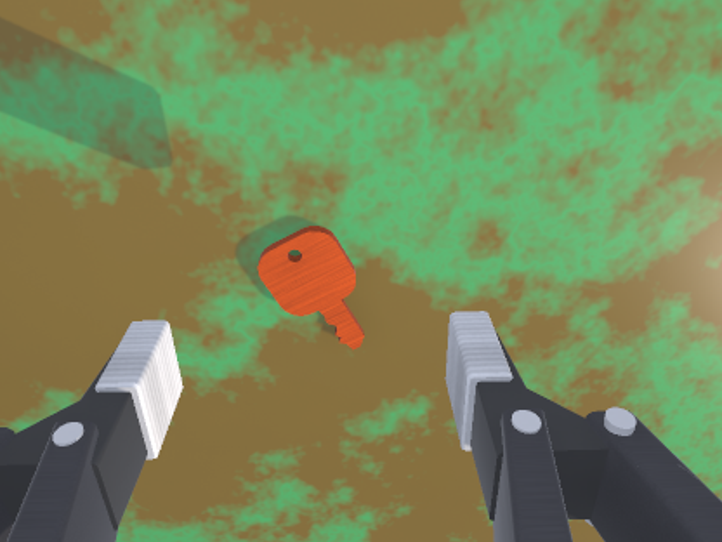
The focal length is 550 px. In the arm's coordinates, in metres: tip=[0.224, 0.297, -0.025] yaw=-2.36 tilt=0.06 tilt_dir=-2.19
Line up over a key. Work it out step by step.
Key: pixel (313, 278)
Where the gripper would land: (311, 269)
Gap right in the picture ≈ 0.000 m
Gap up in the picture ≈ -0.003 m
Picture right, in the arm's axes = (cos(yaw), sin(yaw)) = (cos(-2.36), sin(-2.36)) = (-0.710, -0.704)
Picture up, in the arm's axes = (-sin(yaw), cos(yaw)) = (0.704, -0.710)
Move = gap right × picture right + gap up × picture up = 0.000 × (-0.710, -0.704) + (-0.003) × (0.704, -0.710) = (-0.002, 0.002) m
New position = tip + move = (0.224, 0.297) + (-0.002, 0.002) = (0.222, 0.299) m
Length of the move = √((-0.002)² + 0.002²) = 0.003 m
Lined up before moving (within 0.02 m)? 0.003 < 0.02, so yes
